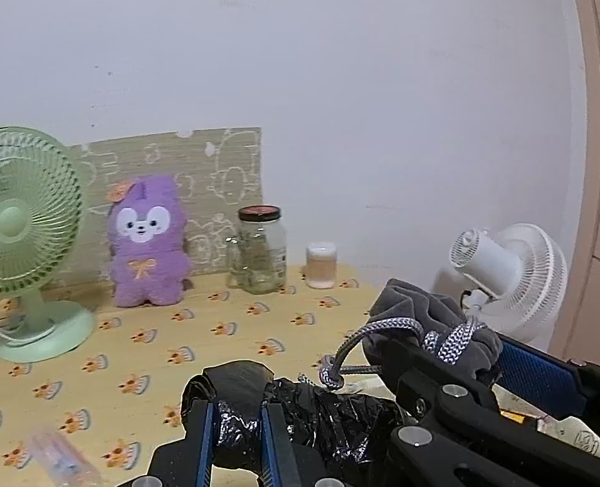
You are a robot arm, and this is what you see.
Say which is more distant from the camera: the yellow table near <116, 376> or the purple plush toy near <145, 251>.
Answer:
The purple plush toy
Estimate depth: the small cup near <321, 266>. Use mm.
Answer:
678 mm
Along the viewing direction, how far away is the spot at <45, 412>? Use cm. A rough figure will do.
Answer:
33 cm
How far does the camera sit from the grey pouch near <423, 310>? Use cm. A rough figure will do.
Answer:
13 cm
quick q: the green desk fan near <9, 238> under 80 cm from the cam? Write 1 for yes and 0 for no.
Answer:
1
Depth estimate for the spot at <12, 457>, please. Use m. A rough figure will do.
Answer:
0.26 m
